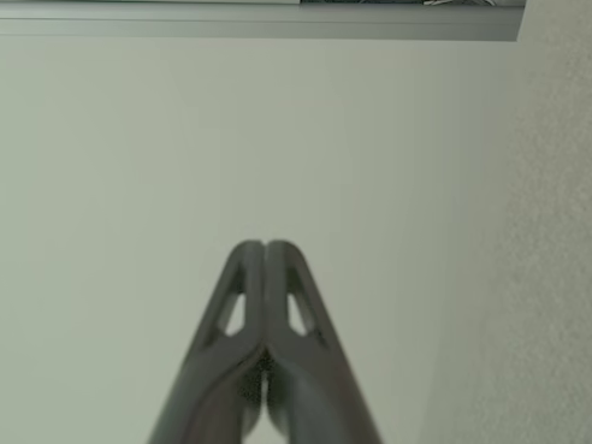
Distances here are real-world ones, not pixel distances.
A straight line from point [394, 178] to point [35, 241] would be fifty-two centimetres long.
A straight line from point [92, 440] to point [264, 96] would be seventy-eight centimetres long.
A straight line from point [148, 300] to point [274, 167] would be thirty-one centimetres long.
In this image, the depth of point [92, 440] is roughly one hundred eleven centimetres.
